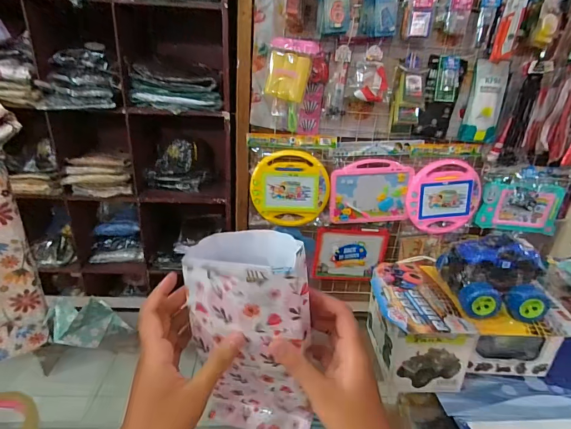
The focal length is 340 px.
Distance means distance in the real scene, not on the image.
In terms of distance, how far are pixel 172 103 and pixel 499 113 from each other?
3.486ft

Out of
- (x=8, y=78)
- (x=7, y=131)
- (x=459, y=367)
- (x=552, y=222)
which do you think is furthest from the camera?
(x=552, y=222)

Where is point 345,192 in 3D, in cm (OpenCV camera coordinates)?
(21.7, -7.9, 123.0)

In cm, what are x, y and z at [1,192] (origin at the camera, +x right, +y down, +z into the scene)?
(-28.1, -2.2, 33.7)

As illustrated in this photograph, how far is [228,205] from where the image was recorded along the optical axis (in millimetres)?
1308

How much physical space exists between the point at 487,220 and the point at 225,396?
49.52 inches

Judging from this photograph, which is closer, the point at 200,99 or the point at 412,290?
the point at 412,290

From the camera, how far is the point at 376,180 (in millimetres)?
1228

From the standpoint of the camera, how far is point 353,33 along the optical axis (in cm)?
100.2

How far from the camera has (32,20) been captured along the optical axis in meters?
1.038

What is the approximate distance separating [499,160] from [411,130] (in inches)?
12.42

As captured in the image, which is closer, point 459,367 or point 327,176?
point 459,367

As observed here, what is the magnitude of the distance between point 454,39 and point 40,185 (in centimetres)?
146.8

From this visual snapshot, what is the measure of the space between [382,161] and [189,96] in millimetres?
692

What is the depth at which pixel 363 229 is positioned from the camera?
1.315 m

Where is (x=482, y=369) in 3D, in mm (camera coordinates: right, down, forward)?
(243, 192, 421)

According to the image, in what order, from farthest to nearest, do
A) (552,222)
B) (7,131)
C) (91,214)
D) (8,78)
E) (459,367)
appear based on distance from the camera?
(91,214), (552,222), (8,78), (459,367), (7,131)

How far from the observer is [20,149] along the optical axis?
1359mm

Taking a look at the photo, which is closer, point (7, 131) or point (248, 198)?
point (7, 131)

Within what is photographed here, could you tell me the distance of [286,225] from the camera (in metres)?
1.290

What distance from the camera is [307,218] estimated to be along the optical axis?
1.279 metres

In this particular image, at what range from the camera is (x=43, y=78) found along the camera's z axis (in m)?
1.087

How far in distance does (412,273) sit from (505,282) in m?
0.106
